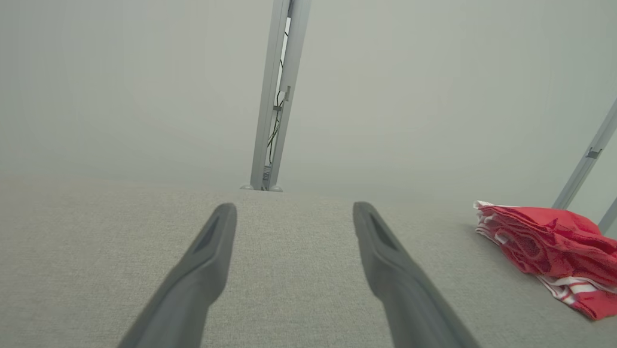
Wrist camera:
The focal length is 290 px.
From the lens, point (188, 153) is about 70.5 cm away.
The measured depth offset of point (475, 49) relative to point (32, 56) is 19.6 cm.
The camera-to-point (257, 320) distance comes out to 23.7 cm.
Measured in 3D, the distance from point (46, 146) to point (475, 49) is 103.1 cm.
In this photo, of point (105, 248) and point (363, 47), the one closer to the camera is point (105, 248).
